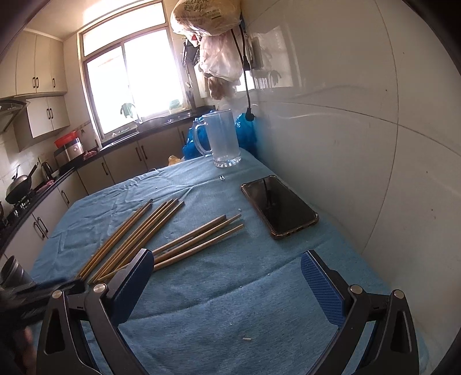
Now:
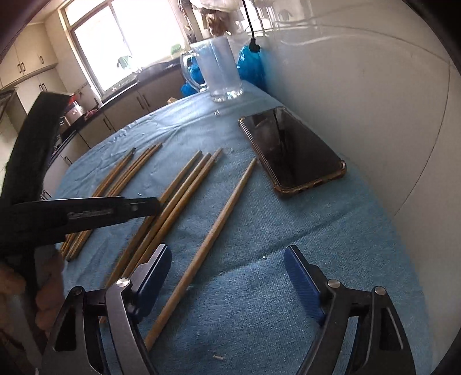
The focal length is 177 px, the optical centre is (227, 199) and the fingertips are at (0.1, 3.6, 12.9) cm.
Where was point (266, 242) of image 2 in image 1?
[269, 265]
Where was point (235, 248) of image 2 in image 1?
[249, 271]
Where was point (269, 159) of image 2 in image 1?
[266, 214]
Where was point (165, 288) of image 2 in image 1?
[200, 299]
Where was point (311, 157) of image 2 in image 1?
[294, 211]
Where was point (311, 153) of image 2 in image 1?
[294, 208]
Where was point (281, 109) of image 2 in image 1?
[273, 177]
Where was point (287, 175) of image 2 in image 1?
[279, 224]
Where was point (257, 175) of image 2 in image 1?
[258, 226]
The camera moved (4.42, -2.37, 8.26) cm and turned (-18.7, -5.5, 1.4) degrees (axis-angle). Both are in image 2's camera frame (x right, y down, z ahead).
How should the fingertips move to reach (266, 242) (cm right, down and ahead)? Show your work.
In image 1: (269, 265)
Lens distortion: too large to triangulate
Estimated depth: about 14.0 cm
Right of the camera: about 3.3 cm
Down from the camera: about 3.5 cm
From the fingertips = (right, down, depth) - fingertips = (3.3, 3.5, 14.0) - (0.1, 3.6, 12.9) = (3.2, -0.1, 1.1) cm
If I closed now, would that point be between the fingertips? maybe
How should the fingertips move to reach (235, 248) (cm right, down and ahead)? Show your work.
In image 1: (249, 271)
Lens distortion: too large to triangulate
Estimated depth: about 14.4 cm
Right of the camera = (x - centre x) * depth / focal length = (235 - 227) * 14.4 / 177 = 0.7 cm
Down from the camera = (y - centre y) * depth / focal length = (248 - 199) * 14.4 / 177 = 4.0 cm
From the fingertips = (right, down, depth) - fingertips = (0.7, 4.0, 14.4) - (0.1, 3.6, 12.9) = (0.6, 0.4, 1.5) cm
If I closed now, would that point be between the fingertips? maybe
